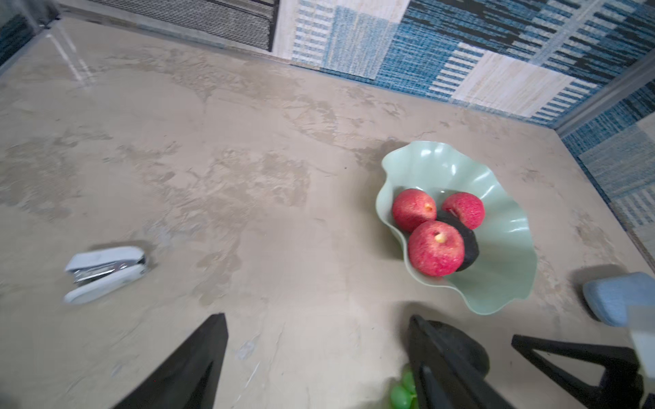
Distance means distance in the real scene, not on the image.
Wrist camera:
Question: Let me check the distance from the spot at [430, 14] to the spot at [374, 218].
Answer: 39.6 cm

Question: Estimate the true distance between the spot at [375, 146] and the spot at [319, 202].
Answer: 16.6 cm

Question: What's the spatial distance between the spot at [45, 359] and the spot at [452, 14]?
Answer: 71.9 cm

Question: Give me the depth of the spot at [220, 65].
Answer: 42.4 cm

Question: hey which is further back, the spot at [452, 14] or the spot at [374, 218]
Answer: the spot at [452, 14]

